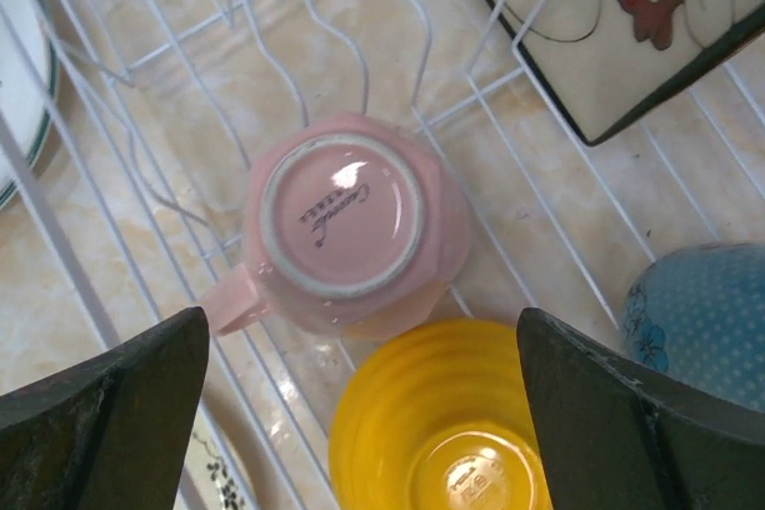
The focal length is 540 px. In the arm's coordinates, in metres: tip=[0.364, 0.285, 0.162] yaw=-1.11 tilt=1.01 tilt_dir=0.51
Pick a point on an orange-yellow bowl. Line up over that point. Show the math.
Orange-yellow bowl: at (434, 456)
Where the gripper would land: (365, 319)
Error right in the picture ≈ 0.021 m
Error up in the picture ≈ -0.053 m
Picture right, in the arm's axes = (cos(yaw), sin(yaw)) = (cos(-1.11), sin(-1.11)) = (0.445, -0.896)
Picture up, in the arm's axes = (-sin(yaw), cos(yaw)) = (0.896, 0.445)
Move = error right · picture right + error up · picture up = 0.021 · (0.445, -0.896) + (-0.053) · (0.896, 0.445) = (-0.038, -0.042) m
Target = tip + move = (0.364, 0.285) + (-0.038, -0.042) = (0.326, 0.243) m
Distance to move = √((-0.038)² + (-0.042)²) = 0.057 m
Already lined up (within 0.02 m)? 0.057 ≥ 0.02, so no
